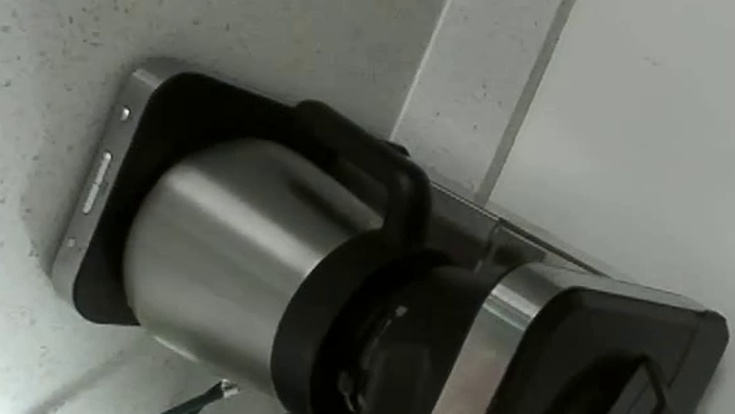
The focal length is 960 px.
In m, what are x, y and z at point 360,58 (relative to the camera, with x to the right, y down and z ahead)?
(-0.003, -0.117, 0.777)

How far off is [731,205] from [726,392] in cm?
13.2

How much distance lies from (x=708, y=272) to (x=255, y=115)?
0.330m

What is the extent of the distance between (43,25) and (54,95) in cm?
4.4

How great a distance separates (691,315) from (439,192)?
0.195 meters

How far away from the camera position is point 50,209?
63.6 centimetres

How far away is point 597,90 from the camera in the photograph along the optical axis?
732 millimetres

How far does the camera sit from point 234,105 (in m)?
0.641

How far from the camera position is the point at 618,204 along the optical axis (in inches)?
27.81

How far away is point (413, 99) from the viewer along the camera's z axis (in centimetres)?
83.6

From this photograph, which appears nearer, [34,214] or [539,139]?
[34,214]

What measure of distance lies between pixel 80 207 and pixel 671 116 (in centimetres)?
41.1

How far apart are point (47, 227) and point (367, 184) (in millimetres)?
202

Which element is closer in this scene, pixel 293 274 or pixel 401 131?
pixel 293 274

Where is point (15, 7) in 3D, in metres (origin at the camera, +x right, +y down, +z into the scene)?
(-0.191, -0.109, 0.572)

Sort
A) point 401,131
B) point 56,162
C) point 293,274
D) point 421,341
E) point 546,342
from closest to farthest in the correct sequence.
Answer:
point 546,342
point 421,341
point 293,274
point 56,162
point 401,131

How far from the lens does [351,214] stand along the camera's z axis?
0.589m

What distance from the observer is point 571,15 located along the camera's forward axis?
0.757 m

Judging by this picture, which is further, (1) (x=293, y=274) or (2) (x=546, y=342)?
(1) (x=293, y=274)

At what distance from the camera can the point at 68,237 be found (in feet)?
2.092

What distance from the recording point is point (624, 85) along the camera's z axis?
0.717 m

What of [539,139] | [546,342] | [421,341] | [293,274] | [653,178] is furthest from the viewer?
[539,139]

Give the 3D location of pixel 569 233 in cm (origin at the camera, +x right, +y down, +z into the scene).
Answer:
(15.7, 2.0, 72.9)
